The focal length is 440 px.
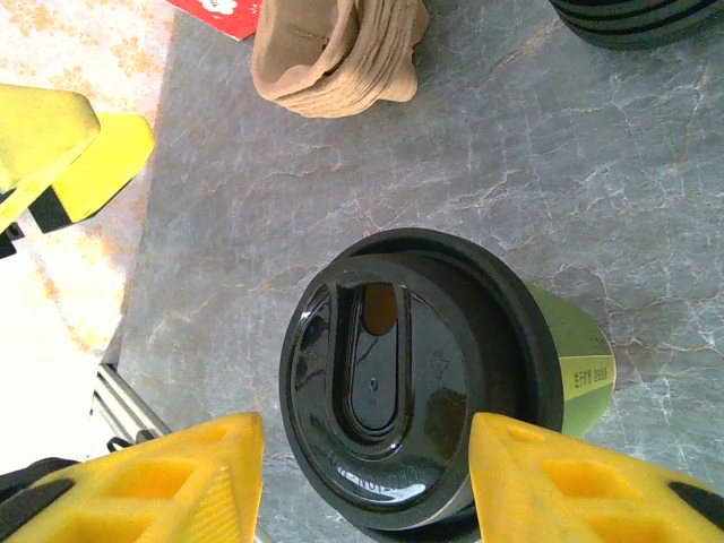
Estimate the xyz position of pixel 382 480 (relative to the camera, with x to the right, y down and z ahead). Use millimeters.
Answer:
(4, 55, 114)

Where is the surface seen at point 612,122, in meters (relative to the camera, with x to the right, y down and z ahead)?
(0.114, -0.067, 0.203)

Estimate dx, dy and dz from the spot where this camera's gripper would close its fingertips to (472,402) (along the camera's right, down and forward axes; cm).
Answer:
(2.4, -0.4, 0.7)

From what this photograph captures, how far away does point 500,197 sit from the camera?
0.782 feet

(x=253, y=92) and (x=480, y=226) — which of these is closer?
(x=480, y=226)

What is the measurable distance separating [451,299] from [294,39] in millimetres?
250

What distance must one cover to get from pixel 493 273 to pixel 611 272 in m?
0.111

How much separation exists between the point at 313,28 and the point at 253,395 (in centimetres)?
28.9

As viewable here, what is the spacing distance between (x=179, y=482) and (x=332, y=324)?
0.066 metres

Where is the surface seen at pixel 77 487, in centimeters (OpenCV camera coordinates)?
(-4.1, 3.1, 6.2)

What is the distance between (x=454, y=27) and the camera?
0.901 feet

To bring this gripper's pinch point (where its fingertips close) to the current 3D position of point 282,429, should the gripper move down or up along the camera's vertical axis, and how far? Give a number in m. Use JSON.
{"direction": "down", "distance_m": 0.092}

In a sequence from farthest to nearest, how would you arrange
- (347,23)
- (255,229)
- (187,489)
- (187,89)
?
(187,89)
(255,229)
(347,23)
(187,489)

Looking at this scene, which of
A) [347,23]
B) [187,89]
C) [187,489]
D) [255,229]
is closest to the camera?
[187,489]

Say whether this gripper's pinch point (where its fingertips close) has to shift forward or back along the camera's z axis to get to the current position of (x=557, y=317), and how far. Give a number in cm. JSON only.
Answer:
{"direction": "forward", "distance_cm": 5.4}

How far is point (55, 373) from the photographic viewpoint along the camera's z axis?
645mm

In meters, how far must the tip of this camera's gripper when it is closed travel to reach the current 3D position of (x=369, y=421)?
0.030

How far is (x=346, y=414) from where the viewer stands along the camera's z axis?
0.422 ft

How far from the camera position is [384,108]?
0.309 m

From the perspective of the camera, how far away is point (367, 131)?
318 mm

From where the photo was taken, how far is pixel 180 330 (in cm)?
49.4

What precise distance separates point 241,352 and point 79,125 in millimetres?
279

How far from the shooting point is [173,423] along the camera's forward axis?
1.576 feet

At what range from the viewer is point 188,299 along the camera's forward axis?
1.607 ft

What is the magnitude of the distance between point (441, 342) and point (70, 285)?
0.698m

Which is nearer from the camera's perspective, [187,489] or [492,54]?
[187,489]

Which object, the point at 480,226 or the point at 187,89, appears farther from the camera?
the point at 187,89
